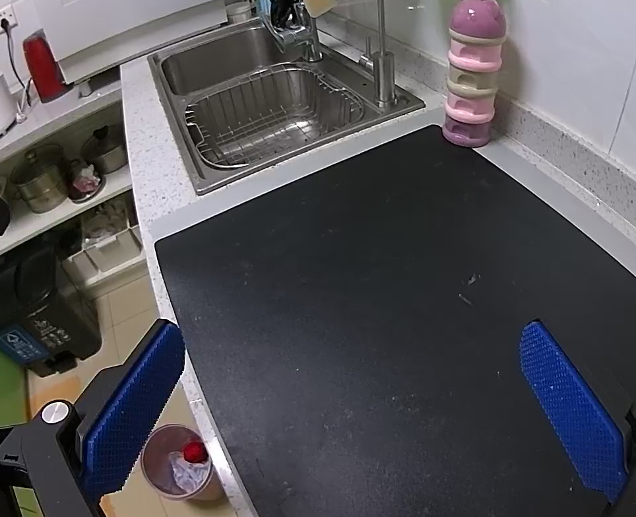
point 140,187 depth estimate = 58.8 centimetres
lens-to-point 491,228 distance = 44.3 centimetres
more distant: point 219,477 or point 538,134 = point 538,134
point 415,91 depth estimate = 67.1 centimetres
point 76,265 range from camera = 141.0 centimetres
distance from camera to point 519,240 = 42.6 centimetres
